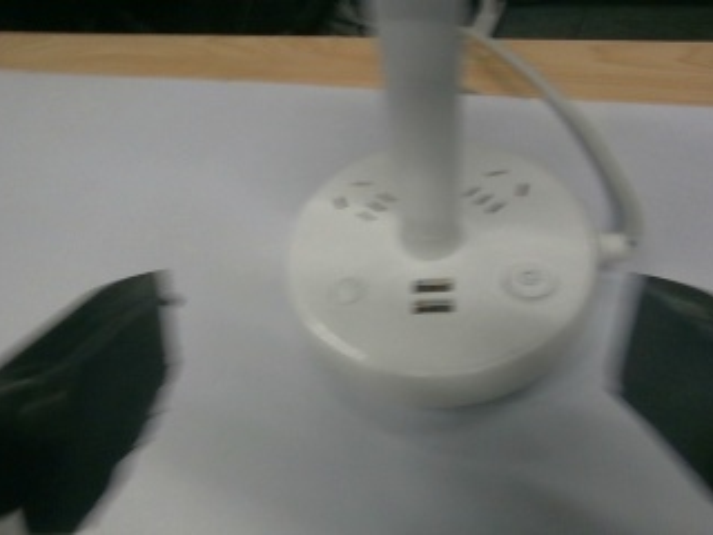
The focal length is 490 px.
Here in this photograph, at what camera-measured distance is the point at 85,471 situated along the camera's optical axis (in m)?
0.063

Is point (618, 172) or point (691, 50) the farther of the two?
point (691, 50)

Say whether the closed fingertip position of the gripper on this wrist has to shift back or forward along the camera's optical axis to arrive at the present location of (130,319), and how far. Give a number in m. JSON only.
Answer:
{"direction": "back", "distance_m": 0.039}

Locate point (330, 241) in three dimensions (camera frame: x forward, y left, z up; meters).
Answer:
(0.194, 0.010, 0.010)

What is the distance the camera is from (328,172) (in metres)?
0.266

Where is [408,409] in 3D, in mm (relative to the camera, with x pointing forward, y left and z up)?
(179, -19, -52)

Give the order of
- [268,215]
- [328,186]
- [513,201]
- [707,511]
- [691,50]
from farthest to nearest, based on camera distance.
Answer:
[691,50], [268,215], [328,186], [513,201], [707,511]

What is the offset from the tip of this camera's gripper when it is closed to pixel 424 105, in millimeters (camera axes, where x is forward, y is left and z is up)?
(21, -13, 51)

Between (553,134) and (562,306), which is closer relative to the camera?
(562,306)

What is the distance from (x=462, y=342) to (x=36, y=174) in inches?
11.70

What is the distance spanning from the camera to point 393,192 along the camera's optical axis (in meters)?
0.205

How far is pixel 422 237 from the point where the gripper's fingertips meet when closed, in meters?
0.067

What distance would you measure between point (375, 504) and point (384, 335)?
0.184ft

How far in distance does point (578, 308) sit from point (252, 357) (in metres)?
0.126

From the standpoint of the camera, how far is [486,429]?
0.170 meters

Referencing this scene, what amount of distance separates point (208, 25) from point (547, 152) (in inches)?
58.13

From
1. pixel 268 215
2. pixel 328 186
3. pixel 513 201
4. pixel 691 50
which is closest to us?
pixel 513 201

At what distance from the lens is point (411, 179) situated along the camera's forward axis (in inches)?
6.14

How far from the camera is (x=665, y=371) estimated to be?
0.078m

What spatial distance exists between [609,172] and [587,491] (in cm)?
14.2

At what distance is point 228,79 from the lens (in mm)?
384

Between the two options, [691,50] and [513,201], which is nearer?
[513,201]

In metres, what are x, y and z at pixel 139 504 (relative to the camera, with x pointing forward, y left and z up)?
(0.171, 0.078, -0.086)

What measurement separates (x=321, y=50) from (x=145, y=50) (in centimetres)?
17.5

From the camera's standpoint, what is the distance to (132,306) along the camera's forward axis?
0.076 meters

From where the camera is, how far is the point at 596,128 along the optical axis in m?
0.256

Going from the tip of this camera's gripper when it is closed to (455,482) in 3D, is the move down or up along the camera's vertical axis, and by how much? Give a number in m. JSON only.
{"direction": "down", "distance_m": 0.065}
